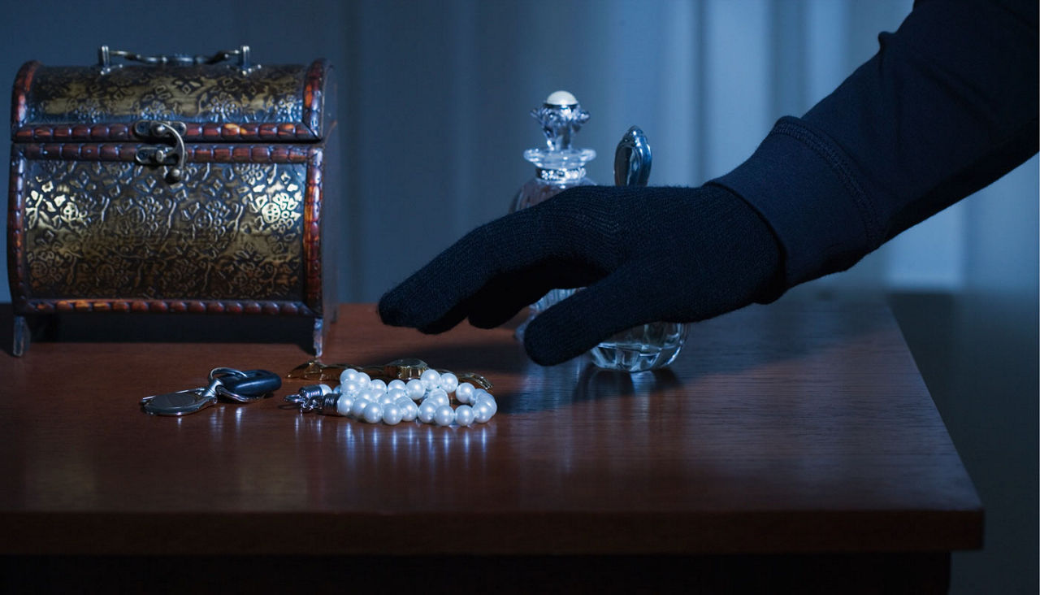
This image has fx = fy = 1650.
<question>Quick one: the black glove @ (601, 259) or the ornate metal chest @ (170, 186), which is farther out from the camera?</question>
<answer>ornate metal chest</answer>
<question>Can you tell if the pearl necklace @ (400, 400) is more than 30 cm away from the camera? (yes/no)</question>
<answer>Yes</answer>
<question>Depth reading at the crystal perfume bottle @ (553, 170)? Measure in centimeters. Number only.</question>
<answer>82.1</answer>
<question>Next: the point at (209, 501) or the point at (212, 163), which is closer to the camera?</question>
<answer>point at (209, 501)</answer>
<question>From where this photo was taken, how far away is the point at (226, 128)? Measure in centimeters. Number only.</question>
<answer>82.1</answer>
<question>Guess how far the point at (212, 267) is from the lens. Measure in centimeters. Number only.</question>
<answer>82.3</answer>
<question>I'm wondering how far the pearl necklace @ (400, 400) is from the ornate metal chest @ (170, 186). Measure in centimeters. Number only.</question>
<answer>18.4</answer>
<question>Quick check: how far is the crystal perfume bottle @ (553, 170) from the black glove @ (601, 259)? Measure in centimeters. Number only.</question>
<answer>12.9</answer>
